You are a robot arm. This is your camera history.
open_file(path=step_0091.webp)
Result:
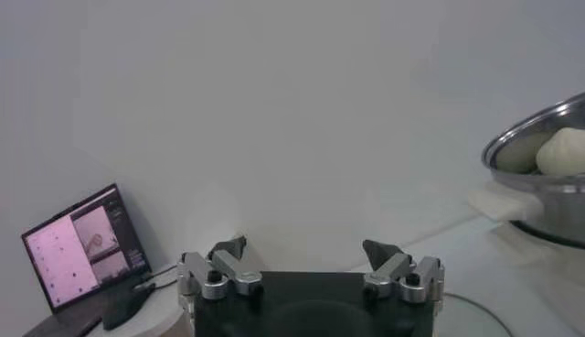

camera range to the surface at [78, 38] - 74.5 centimetres.
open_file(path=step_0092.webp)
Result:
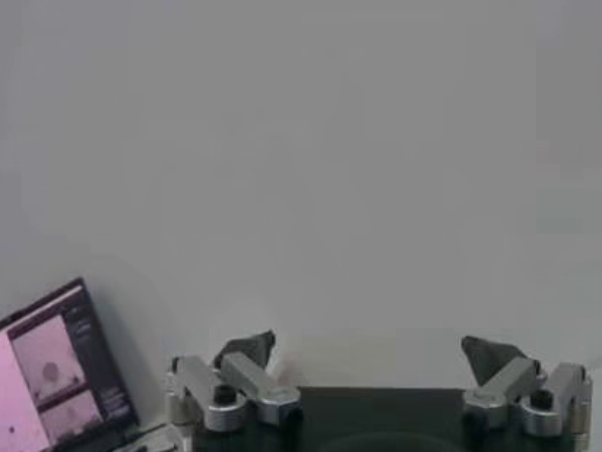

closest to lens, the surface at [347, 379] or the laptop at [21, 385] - The surface at [347, 379].
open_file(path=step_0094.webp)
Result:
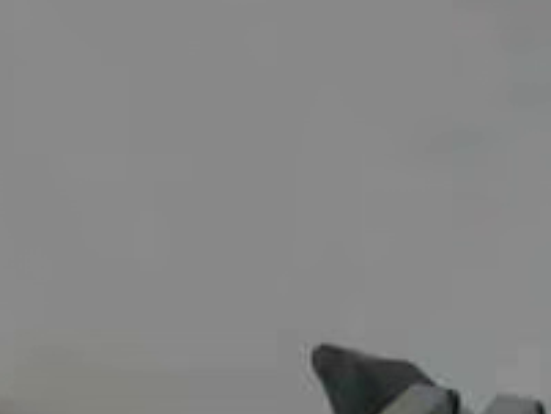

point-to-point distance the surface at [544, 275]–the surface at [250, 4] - 29.4 centimetres.
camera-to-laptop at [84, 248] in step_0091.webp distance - 82.5 centimetres.
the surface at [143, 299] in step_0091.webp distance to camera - 58.9 centimetres.
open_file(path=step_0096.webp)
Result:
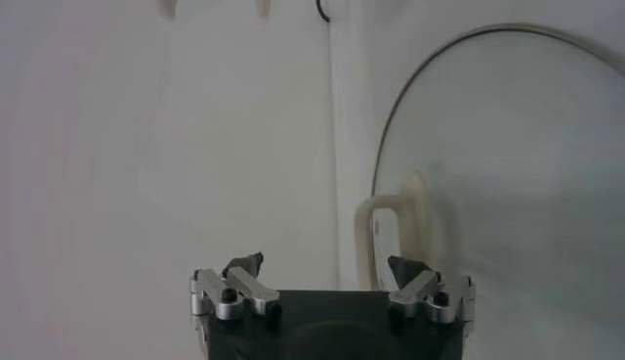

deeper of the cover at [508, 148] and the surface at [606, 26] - The cover at [508, 148].
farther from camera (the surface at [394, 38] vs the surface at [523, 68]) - The surface at [394, 38].
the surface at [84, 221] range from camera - 47.3 centimetres.
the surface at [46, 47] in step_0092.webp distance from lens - 78.3 centimetres.
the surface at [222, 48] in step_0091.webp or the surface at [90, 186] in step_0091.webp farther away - The surface at [90, 186] in step_0091.webp.
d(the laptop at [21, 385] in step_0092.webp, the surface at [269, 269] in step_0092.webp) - 48.1 centimetres.
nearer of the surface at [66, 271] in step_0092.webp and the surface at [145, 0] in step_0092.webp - The surface at [145, 0] in step_0092.webp.
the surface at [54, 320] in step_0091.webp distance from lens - 79.1 centimetres.
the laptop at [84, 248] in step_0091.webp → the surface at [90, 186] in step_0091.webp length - 17.3 centimetres.
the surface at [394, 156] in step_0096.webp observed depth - 31.1 centimetres.
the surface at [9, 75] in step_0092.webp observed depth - 81.0 centimetres.
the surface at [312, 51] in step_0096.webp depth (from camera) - 53.9 centimetres.
